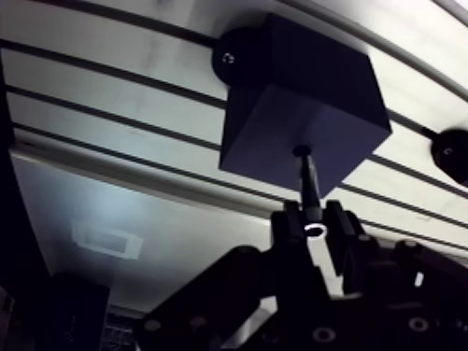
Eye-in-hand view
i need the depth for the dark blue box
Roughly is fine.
171 millimeters.

